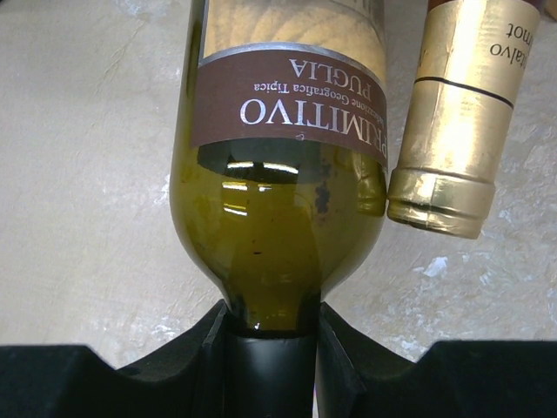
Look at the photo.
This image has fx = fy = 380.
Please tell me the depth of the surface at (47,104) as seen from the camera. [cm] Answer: It's about 28.7cm away.
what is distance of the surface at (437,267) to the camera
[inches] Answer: Approximately 9.4in.
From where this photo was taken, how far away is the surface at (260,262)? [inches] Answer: About 4.1in from the camera.
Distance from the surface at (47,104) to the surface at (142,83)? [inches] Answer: Looks like 3.1in.
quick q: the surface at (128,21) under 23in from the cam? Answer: yes
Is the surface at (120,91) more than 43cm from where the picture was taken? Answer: no
